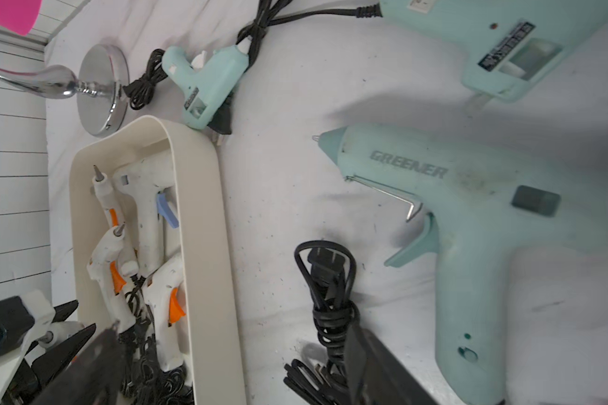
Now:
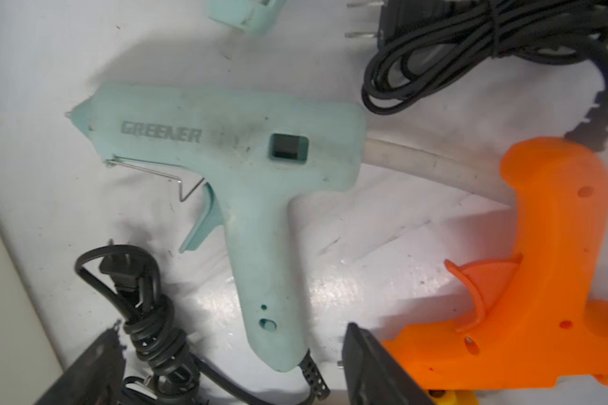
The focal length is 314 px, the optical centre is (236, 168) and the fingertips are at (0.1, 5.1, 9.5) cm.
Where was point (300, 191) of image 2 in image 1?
[537, 241]
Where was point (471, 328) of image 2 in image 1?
out of view
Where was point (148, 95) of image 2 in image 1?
[397, 135]
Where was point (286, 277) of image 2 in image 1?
[498, 317]
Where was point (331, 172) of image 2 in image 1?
[581, 232]
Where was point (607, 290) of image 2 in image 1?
out of view
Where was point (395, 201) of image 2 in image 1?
out of view
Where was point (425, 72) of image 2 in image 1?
out of view
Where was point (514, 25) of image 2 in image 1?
out of view
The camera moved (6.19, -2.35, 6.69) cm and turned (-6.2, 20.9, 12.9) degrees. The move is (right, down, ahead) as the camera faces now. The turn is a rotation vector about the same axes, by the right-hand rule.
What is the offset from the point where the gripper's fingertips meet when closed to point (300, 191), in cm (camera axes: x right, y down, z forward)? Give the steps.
Same point in image 1: (537, 241)
Lens distortion: small
With the camera's turn undone = (537, 241) rotated by (6.2, -20.9, -12.9) degrees = (371, 152)
Disparity in x = 371 - 300 = 71 px
Pixels from centre = 371 - 236 = 135 px
Depth = (focal length * move right - pixels from centre * move ahead) / disparity = (314 * 6.19 - 135 * 6.69) / 71 = (1943.66 - 903.15) / 71 = 1040.51 / 71 = 14.7 cm
Right of the camera = (x - centre x) * depth / focal length = (300 - 236) * 14.7 / 314 = 3.0 cm
Down from the camera = (y - centre y) * depth / focal length = (191 - 168) * 14.7 / 314 = 1.1 cm
Offset = (right, down, depth) - fingertips = (3.0, 1.1, 14.7) - (0.1, 5.1, 9.5) = (2.9, -4.0, 5.2) cm
Between the fingers? no
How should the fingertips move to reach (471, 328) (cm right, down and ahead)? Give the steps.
Same point in image 1: out of view, so can't triangulate
Depth by eye ≈ 14.8 cm
Right of the camera ≈ 11.2 cm
Down from the camera ≈ 7.1 cm
Offset = (right, down, depth) - fingertips = (11.2, 7.1, 14.8) - (0.1, 5.1, 9.5) = (11.1, 2.0, 5.3) cm
Between the fingers? no
